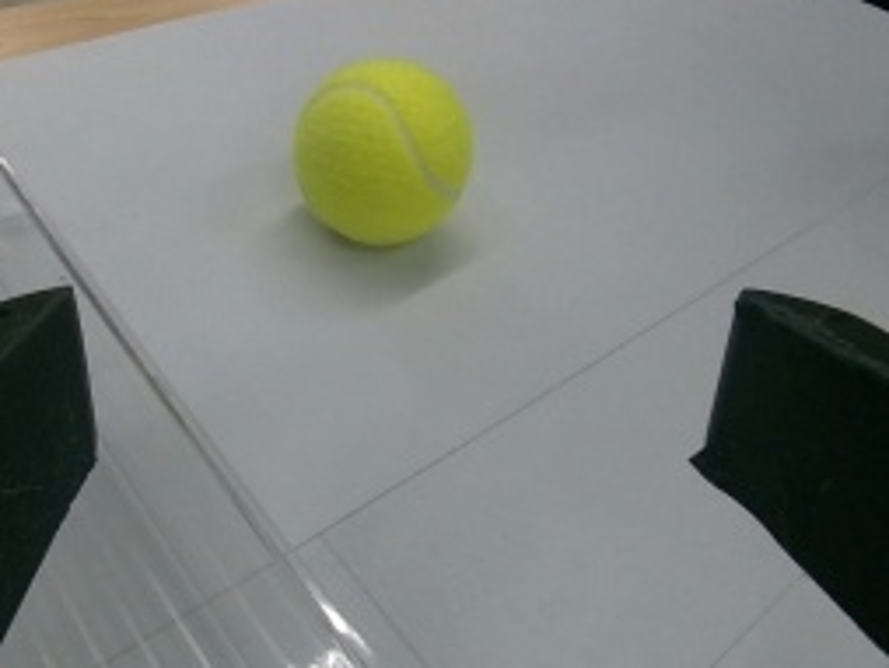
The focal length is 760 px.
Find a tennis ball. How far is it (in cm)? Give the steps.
Pixel: (383, 148)
Opposite edges: (383, 61), (383, 243)
Apparent size = 243 - 61 = 182 px
Actual size: about 6.3 cm
Distance = focal length * actual size / apparent size = 760 * 6.3 / 182 = 26.3 cm
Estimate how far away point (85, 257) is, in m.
0.279
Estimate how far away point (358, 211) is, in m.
0.267
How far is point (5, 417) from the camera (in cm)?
8.0
